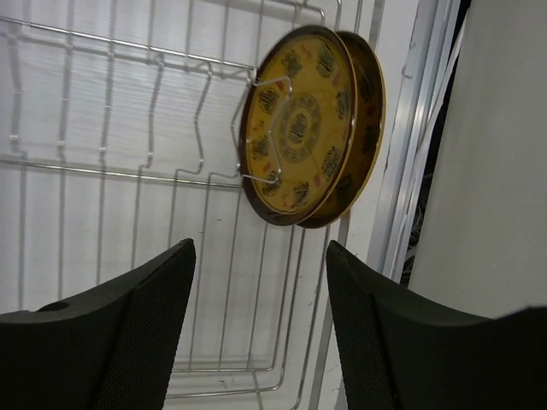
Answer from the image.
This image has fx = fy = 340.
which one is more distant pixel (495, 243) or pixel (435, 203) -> pixel (435, 203)
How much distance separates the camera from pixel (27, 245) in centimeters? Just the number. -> 30.4
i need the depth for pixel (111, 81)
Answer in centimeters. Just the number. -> 29.5
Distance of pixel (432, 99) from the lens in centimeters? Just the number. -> 41.1
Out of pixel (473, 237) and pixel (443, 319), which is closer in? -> pixel (443, 319)
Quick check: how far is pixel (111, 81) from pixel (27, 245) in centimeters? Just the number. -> 16.9
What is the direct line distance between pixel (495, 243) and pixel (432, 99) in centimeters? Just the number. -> 18.7
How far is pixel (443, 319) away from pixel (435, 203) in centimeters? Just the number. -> 41.0
